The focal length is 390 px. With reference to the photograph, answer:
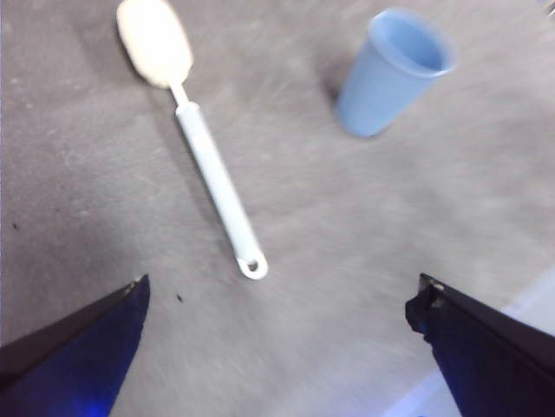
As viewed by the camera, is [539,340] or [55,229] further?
[55,229]

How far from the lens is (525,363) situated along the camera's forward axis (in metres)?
0.061

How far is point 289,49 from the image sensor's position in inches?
18.44

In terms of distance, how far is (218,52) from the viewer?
1.401ft

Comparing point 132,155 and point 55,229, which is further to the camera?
point 132,155

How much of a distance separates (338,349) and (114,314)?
0.254 m

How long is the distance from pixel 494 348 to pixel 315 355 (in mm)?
245

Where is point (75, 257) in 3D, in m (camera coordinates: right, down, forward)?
(-0.148, 0.034, 0.282)

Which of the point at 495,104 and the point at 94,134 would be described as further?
the point at 495,104

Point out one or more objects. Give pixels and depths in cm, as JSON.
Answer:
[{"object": "brush", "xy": [212, 174], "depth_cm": 33.1}]

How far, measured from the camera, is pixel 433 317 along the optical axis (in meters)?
0.097

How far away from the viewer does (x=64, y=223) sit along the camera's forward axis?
290 millimetres

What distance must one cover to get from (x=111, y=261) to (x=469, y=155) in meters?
0.417

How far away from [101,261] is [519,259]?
411mm

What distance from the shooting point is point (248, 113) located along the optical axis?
39.9 centimetres

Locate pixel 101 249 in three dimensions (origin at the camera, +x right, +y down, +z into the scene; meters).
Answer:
(-0.134, 0.030, 0.290)

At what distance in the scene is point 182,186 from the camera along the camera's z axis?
0.336m

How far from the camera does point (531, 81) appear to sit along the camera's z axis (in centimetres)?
62.2
